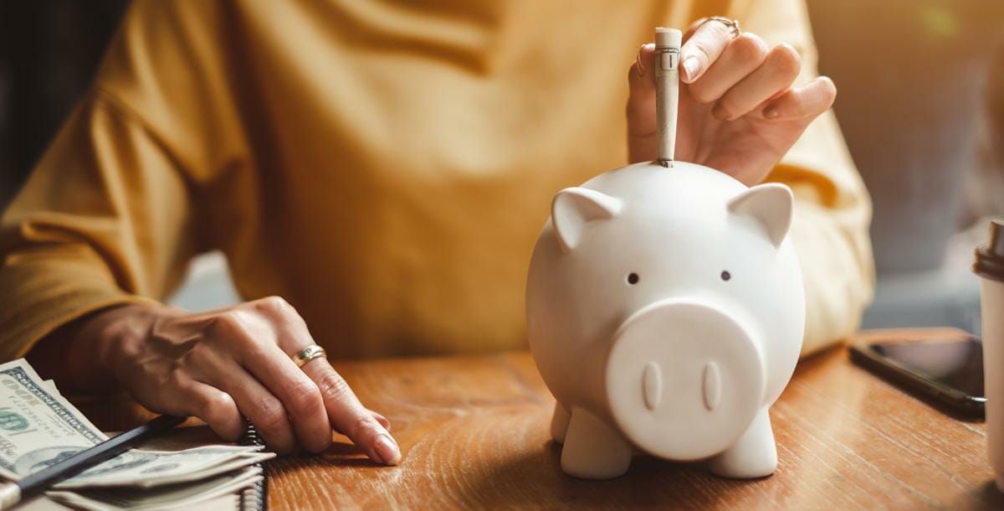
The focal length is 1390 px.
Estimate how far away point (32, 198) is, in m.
1.012
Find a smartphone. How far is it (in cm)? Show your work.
Position in the image: (930, 369)
Edge pixels: (850, 347), (982, 384)
Apparent size = √((982 - 850)² + (384 - 347)²) = 137 px
Physical size ≈ 8.7 cm
Distance = focal length × physical size / apparent size = 1390 × 8.7 / 137 = 88.3 cm
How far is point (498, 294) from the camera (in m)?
1.117
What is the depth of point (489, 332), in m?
1.120
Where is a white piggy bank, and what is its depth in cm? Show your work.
Position in the image: (664, 319)
Edge pixels: (658, 455), (677, 162)
Apparent size = √((677 - 658)² + (455 - 162)²) = 294 px
Physical size ≈ 13.9 cm
Distance = focal length × physical size / apparent size = 1390 × 13.9 / 294 = 65.7 cm
